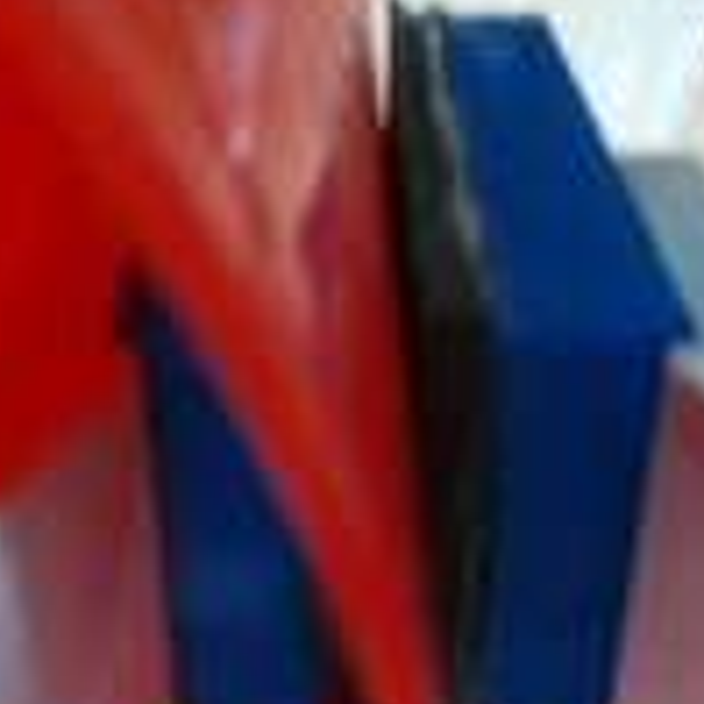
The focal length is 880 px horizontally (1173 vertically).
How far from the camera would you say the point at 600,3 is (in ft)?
1.139

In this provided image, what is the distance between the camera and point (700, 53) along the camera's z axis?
1.163ft

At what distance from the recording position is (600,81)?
354mm

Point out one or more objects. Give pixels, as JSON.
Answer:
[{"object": "cup", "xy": [103, 295]}]

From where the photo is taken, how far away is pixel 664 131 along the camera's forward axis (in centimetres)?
36.0

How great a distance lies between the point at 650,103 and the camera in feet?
1.172
